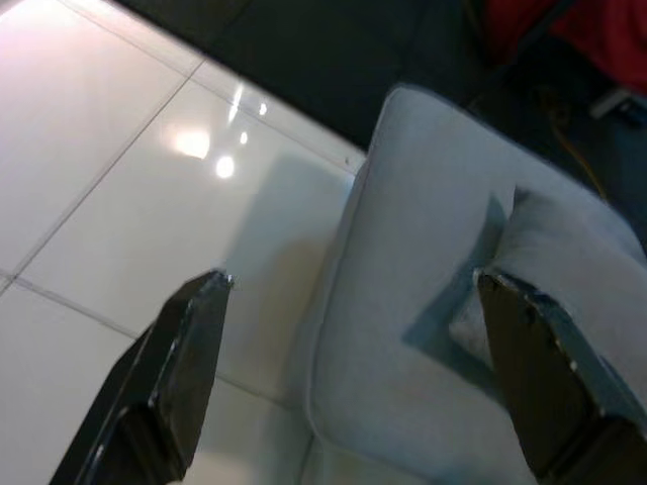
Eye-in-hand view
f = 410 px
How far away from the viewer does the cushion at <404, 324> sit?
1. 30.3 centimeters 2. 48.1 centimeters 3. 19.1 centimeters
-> 2.
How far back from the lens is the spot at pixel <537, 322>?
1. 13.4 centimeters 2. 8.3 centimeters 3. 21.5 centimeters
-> 2.
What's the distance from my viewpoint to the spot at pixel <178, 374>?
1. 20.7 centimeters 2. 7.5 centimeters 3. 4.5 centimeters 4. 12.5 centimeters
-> 2.
